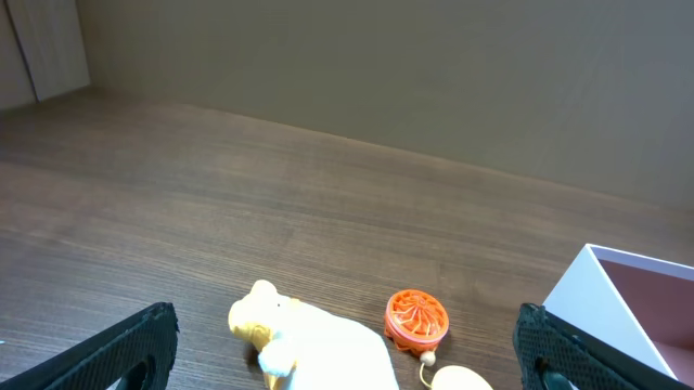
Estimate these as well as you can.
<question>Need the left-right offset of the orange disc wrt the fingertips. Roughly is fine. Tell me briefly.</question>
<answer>Probably 2 in to the right.</answer>
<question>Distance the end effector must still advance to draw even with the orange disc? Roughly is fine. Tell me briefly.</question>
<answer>About 6 in.</answer>
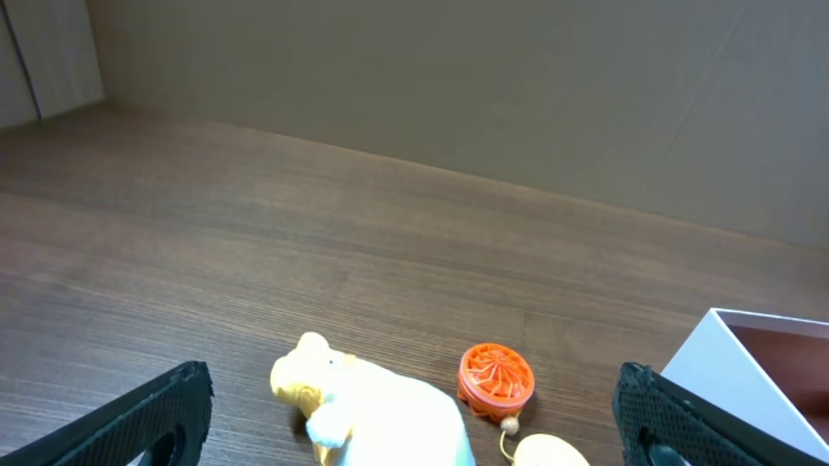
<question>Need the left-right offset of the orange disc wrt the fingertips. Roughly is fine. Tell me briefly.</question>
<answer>Probably 2 in to the right.</answer>
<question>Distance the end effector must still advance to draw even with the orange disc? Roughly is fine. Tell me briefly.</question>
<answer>About 6 in.</answer>
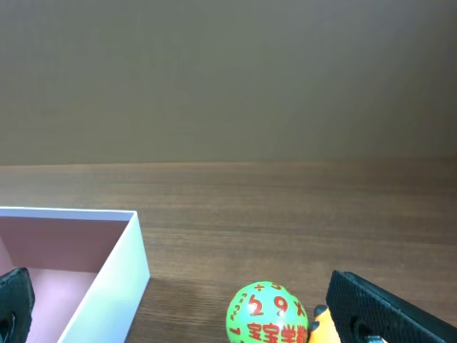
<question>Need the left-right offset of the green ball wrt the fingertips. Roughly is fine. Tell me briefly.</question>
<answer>Probably 2 in to the right.</answer>
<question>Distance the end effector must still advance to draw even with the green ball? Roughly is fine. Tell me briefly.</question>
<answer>About 4 in.</answer>
